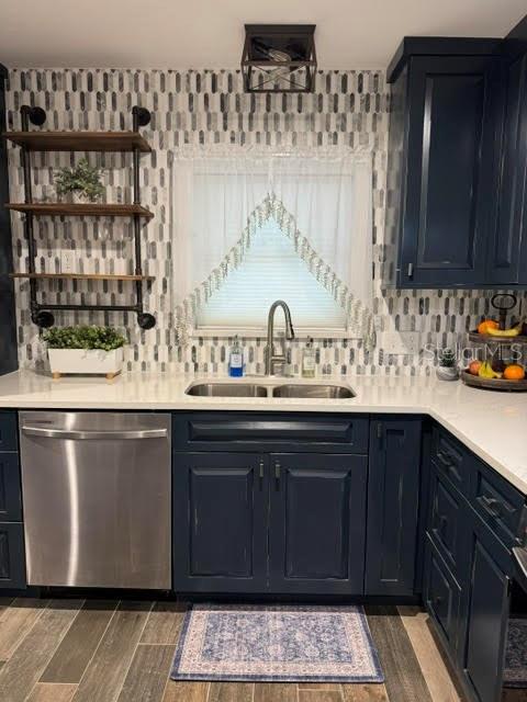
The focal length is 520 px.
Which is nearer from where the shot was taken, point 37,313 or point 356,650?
point 356,650

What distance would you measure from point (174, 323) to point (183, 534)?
1.10 m

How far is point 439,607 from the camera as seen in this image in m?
2.01

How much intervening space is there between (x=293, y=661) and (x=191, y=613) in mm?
518

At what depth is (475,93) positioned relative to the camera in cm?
231

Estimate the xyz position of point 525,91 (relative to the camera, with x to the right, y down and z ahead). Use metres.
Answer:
(1.08, -1.07, 2.16)

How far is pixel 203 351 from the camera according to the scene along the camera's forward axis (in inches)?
111

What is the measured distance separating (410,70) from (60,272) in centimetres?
196

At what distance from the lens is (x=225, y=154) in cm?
269

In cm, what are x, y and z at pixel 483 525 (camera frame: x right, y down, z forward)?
(68, 54, 162)

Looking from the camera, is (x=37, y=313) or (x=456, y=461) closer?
(x=456, y=461)

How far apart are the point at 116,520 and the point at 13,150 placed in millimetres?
1956

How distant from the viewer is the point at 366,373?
9.29ft

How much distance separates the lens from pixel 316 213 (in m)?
2.70

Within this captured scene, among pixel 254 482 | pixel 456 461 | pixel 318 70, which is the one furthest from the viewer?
pixel 318 70

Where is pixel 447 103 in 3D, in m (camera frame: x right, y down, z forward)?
(0.81, -1.10, 2.32)

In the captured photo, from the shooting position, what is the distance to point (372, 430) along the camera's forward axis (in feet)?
7.25

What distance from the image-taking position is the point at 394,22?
2.18m

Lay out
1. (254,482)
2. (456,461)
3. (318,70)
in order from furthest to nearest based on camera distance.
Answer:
(318,70) → (254,482) → (456,461)

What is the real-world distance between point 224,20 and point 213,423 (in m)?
1.69

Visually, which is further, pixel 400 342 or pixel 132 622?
pixel 400 342

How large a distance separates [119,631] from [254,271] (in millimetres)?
1777

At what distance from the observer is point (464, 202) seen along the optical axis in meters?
2.37
